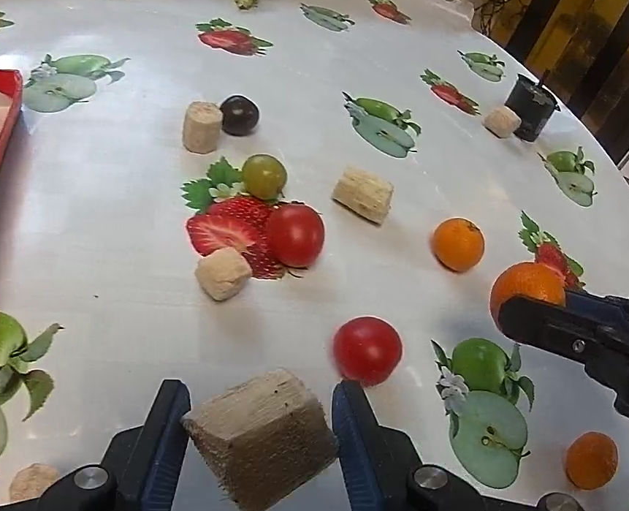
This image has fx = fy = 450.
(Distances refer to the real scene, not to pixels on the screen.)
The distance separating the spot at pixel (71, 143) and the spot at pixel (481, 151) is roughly 0.37 m.
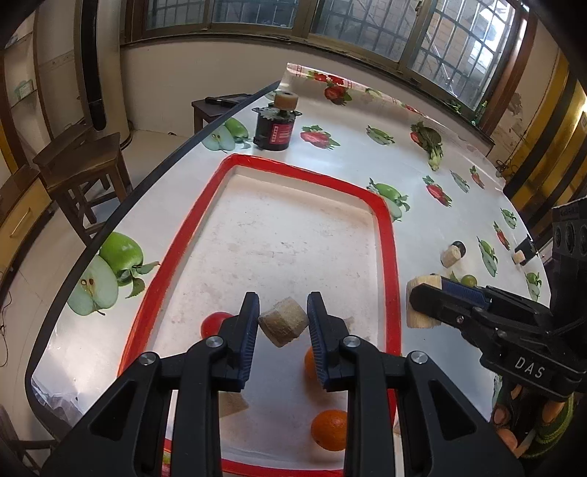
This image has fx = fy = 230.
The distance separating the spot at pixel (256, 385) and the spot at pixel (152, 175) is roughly 0.26 m.
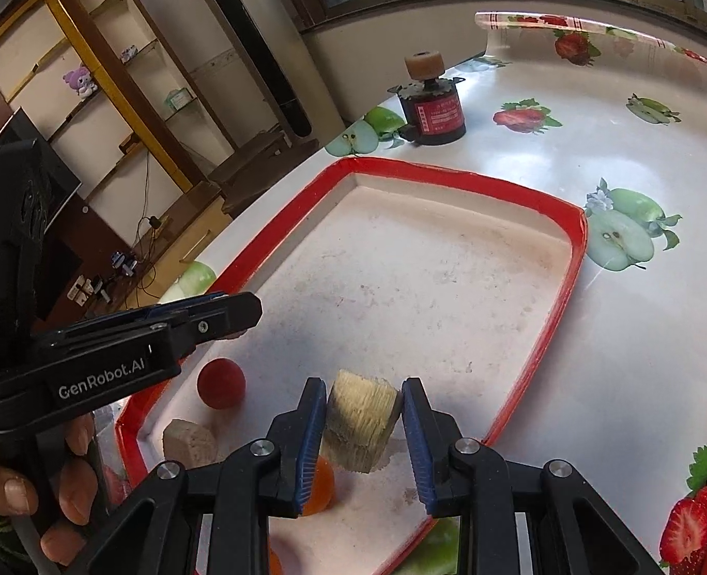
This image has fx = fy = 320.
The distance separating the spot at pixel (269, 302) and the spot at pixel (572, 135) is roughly 0.31 m.
